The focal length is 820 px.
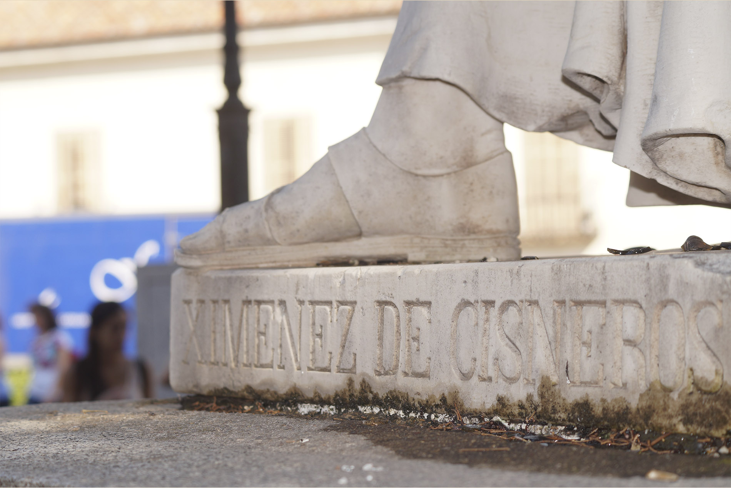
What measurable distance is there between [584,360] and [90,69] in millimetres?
14132

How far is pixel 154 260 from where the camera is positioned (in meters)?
10.3

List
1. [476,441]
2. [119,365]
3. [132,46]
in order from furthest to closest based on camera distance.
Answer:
[132,46] > [119,365] > [476,441]

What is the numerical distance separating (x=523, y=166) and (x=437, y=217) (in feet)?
35.4

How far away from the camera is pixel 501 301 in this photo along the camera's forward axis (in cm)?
206

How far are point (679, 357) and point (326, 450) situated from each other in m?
0.82

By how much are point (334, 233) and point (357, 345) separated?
475 mm

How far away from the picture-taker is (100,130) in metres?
14.5

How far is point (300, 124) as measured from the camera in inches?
537

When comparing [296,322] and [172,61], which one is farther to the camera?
[172,61]

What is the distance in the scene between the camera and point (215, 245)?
2805 millimetres

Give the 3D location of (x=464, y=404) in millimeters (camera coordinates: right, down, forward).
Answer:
(257, 416, 2123)

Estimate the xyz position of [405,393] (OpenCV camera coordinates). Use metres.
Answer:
(0.11, 0.41, 2.24)

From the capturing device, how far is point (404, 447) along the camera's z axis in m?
1.90

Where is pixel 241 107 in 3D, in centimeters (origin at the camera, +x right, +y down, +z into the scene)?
(-81, -89, 536)

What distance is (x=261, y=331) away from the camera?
2.61 m

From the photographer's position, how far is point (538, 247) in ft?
42.2

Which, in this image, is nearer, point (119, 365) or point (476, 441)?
point (476, 441)

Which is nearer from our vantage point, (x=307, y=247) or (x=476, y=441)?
(x=476, y=441)

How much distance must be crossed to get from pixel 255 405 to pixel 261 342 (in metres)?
0.21

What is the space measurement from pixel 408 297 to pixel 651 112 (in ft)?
2.62

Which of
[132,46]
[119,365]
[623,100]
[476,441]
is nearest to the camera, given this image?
[476,441]

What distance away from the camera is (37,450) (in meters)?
2.04
